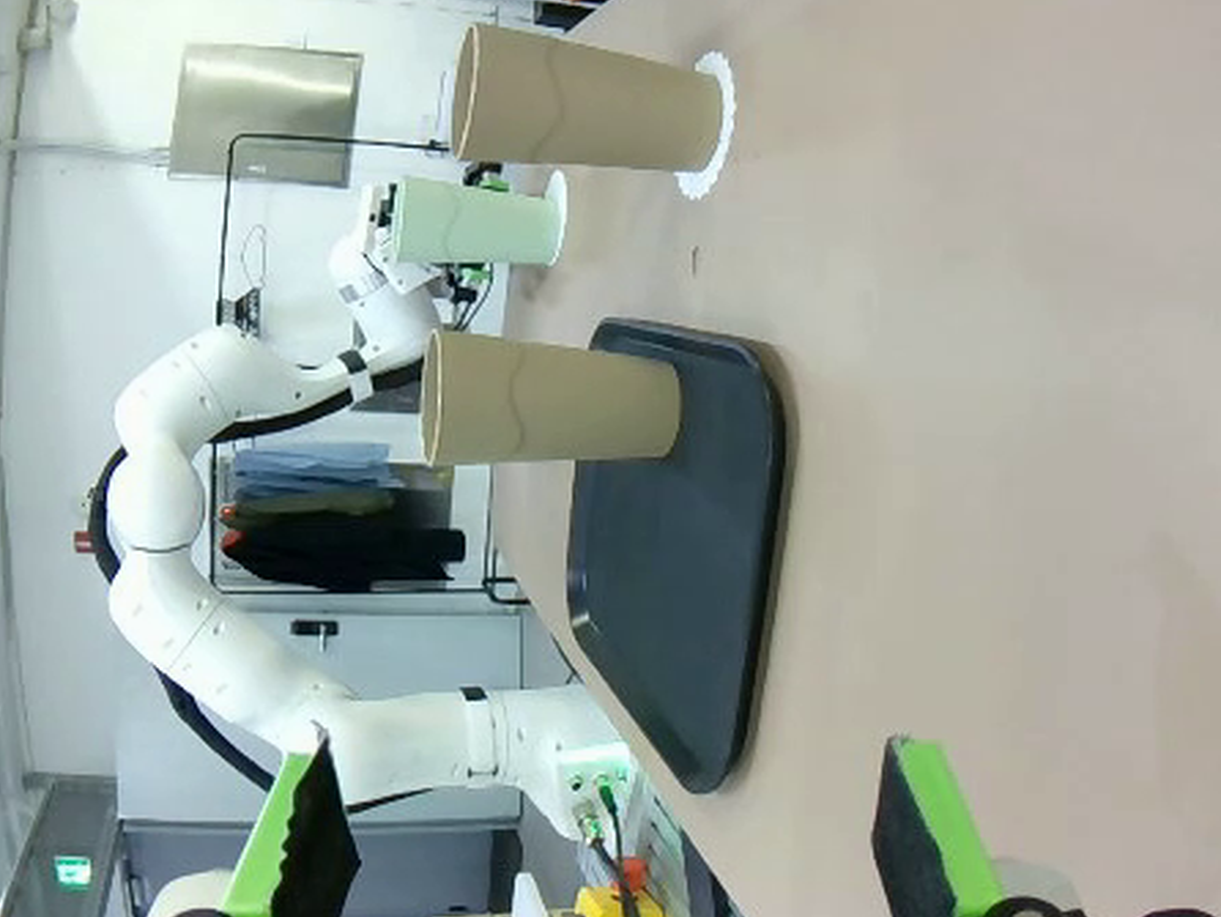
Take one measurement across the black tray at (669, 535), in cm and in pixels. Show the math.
Real span ≈ 26.3 cm
Edge pixels: (649, 740), (695, 332)
Span in the image = √((695 − 649)² + (740 − 332)²) = 411 px
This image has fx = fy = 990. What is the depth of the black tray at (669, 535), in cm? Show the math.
Depth = focal length × real span ÷ span in the image = 990 × 26.3 ÷ 411 = 63.4 cm
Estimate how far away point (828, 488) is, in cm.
46.0
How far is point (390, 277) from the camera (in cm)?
111.5
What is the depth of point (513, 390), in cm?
59.0
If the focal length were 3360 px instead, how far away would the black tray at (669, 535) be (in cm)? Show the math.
Depth = focal length × real span ÷ span in the image = 3360 × 26.3 ÷ 411 = 215.0 cm
